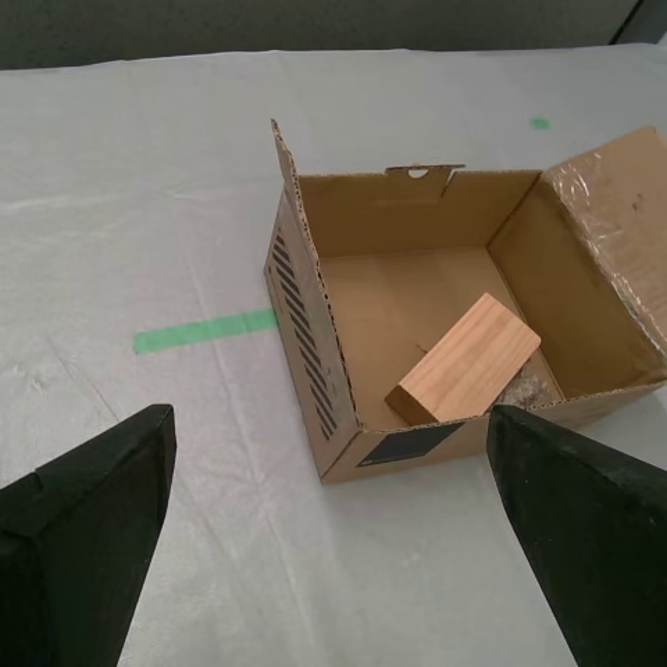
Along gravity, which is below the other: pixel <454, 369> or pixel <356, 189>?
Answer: pixel <454, 369>
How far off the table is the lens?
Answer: 38.5 cm
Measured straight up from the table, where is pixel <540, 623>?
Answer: 0.0 cm
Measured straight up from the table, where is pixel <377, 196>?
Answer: 8.7 cm
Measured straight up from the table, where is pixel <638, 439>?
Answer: 0.0 cm
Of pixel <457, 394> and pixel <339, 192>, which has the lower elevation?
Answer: pixel <457, 394>
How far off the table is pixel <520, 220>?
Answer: 6.1 cm
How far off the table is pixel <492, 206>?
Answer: 6.8 cm
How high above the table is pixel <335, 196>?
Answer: 8.8 cm
